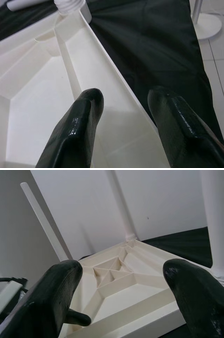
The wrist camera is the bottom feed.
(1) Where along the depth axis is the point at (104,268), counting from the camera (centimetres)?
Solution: approx. 49.1 cm
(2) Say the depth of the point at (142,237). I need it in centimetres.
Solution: approx. 70.6 cm
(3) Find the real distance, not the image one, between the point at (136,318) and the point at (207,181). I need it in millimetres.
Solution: approx. 233 mm
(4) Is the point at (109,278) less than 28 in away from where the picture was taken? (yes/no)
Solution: yes
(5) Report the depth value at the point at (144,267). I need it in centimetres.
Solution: approx. 40.9 cm
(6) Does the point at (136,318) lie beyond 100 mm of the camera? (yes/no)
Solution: yes
